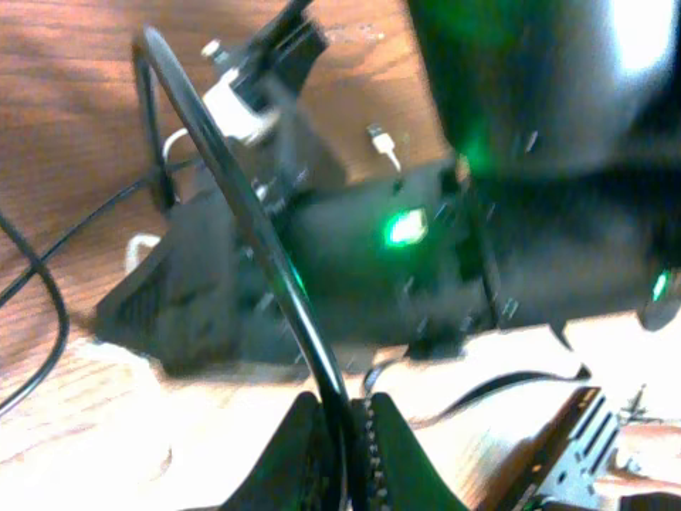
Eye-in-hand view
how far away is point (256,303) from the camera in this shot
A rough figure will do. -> Approximately 130 mm.
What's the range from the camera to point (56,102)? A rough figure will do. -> It's 257 mm away.
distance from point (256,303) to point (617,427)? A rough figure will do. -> They're about 560 mm apart.
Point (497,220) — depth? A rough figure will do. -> Its depth is about 111 mm.
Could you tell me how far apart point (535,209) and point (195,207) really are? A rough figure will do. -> Best guess: 102 mm.
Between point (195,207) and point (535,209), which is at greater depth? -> Point (195,207) is further.
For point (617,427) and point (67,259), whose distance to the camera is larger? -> Point (617,427).
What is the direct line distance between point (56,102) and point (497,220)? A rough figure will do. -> The distance is about 257 mm.
